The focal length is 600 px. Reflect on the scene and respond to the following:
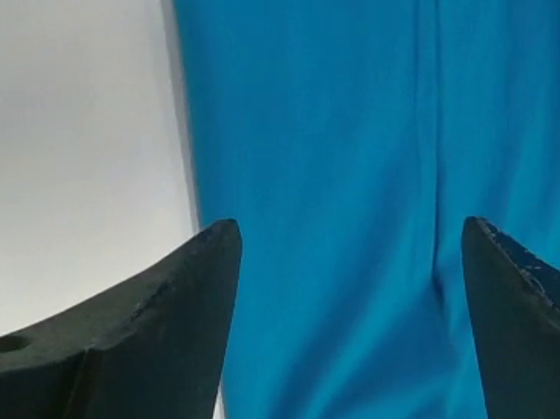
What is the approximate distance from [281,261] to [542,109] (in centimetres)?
15.6

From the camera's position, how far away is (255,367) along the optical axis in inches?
9.66

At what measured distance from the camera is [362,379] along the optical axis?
273 millimetres

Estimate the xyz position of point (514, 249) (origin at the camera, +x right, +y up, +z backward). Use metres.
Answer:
(0.047, -0.008, -0.116)

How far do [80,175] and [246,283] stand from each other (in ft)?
0.239

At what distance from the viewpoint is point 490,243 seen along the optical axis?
0.123 m

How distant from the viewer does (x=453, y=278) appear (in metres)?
0.283

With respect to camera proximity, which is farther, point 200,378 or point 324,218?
point 324,218

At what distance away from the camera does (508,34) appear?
259 millimetres

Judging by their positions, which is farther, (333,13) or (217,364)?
(333,13)

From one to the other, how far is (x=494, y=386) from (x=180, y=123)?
0.428 ft

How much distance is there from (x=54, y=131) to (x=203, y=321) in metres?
0.094

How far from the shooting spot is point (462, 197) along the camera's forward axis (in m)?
0.272

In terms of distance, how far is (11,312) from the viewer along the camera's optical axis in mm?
195

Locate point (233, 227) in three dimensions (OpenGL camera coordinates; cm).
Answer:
(-1.1, -0.4, -14.9)

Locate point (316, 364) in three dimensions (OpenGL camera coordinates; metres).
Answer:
(0.016, -0.065, -0.258)

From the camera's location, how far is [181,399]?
10.9 cm

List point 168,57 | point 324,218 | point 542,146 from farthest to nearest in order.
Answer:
point 542,146, point 324,218, point 168,57

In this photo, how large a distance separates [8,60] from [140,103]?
3.9 cm

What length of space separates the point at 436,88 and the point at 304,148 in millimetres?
68

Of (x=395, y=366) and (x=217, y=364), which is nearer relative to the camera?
(x=217, y=364)

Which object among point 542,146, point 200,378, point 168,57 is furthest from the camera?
point 542,146

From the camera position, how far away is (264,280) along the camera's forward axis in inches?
9.25
